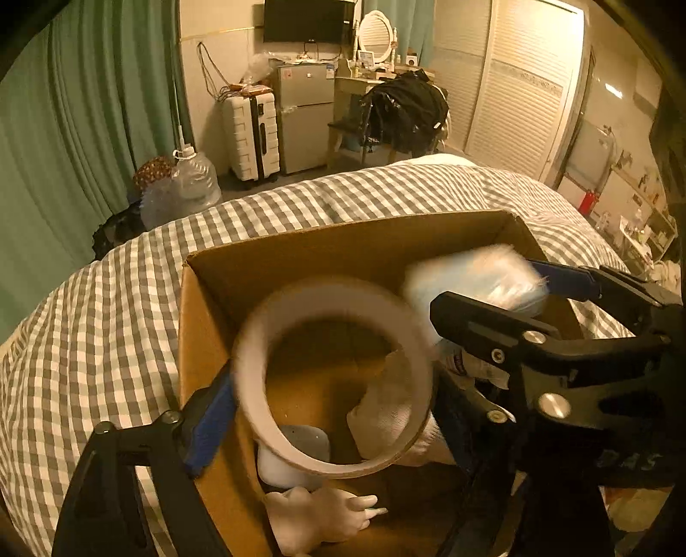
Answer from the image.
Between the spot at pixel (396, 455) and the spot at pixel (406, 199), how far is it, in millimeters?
Estimated: 288 mm.
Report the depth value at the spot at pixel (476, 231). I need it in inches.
Roughly 6.4 in.
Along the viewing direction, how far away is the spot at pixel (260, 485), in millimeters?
I'd say 137 mm.
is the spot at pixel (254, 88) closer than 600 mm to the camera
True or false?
false
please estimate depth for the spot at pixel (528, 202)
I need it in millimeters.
Roughly 395 mm.
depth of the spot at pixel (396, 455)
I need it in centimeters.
Somewhere near 9.1 cm.
